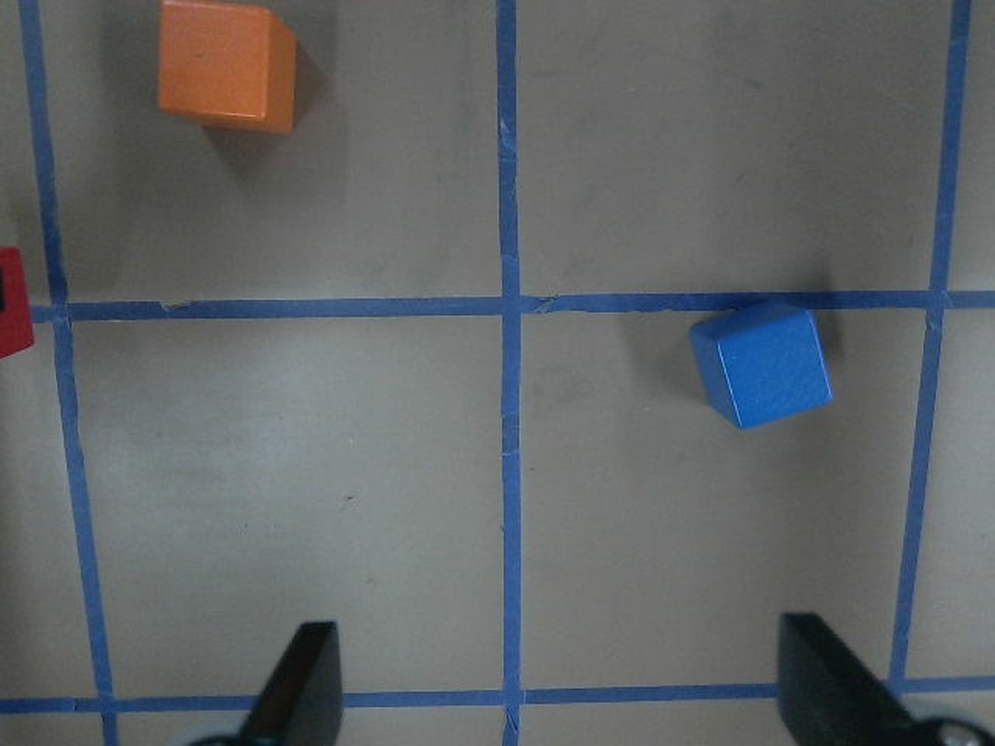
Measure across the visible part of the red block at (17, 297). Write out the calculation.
True size ≈ 4.9 cm
Endpoints: (17, 250), (17, 352)
Apparent size = 352 - 250 = 102 px
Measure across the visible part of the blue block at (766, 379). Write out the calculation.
True size ≈ 6.0 cm
Endpoints: (745, 310), (779, 418)
Apparent size = sqrt((779 - 745)^2 + (418 - 310)^2) = 113 px
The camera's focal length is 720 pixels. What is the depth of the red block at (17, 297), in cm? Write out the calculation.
Depth = focal length * true size / apparent size = 720 * 4.9 / 102 = 34.6 cm
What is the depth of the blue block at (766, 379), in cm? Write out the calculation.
Depth = focal length * true size / apparent size = 720 * 6.0 / 113 = 38.2 cm
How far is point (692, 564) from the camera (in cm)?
42.5
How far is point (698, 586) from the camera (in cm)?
42.8
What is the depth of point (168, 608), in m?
0.424
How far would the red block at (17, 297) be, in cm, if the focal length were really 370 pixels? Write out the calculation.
Depth = focal length * true size / apparent size = 370 * 4.9 / 102 = 17.8 cm
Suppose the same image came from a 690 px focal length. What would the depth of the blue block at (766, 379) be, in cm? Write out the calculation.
Depth = focal length * true size / apparent size = 690 * 6.0 / 113 = 36.6 cm
